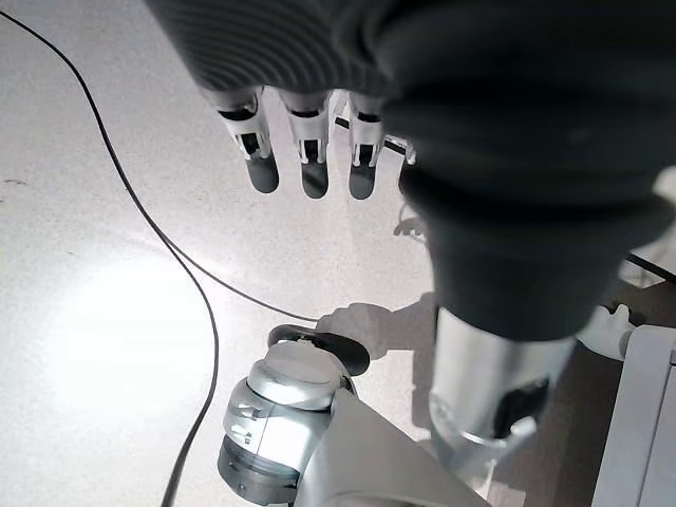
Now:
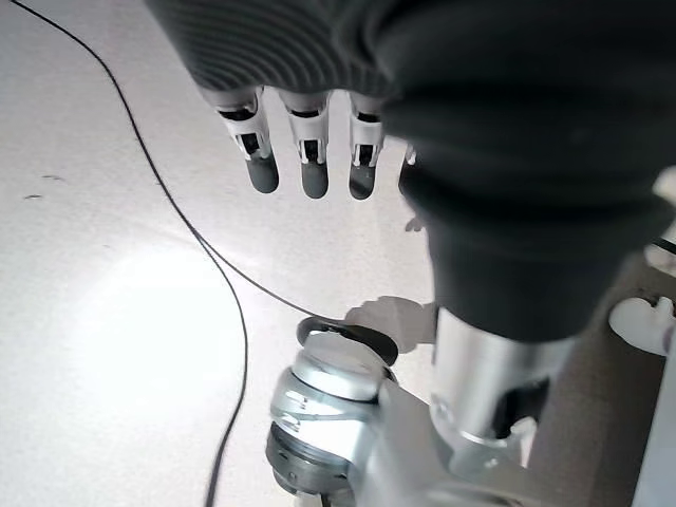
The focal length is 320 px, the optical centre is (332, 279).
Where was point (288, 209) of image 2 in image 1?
[262, 216]
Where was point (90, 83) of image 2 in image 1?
[57, 86]
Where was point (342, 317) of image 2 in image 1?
[314, 324]
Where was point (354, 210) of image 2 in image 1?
[327, 218]
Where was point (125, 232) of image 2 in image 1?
[90, 238]
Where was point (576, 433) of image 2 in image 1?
[540, 436]
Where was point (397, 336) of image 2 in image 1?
[369, 343]
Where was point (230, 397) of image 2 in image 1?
[196, 405]
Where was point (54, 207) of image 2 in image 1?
[15, 211]
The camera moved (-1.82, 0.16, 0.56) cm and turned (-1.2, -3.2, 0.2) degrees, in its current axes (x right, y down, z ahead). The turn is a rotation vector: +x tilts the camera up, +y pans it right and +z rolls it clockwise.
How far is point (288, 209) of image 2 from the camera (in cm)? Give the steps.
In image 1: (262, 216)
Lens distortion: small
With the camera's turn undone = (262, 216) rotated by (1.2, 3.2, -0.2) degrees = (280, 210)
Parallax in x = 280 - 288 = -8 px, too small to triangulate
Estimated depth: about 63.4 cm
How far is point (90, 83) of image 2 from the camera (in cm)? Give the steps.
In image 1: (57, 86)
Lens distortion: small
With the camera's turn undone = (57, 86) rotated by (1.2, 3.2, -0.2) degrees = (83, 87)
Parallax in x = 83 - 90 = -7 px, too small to triangulate
Estimated depth: about 64.2 cm
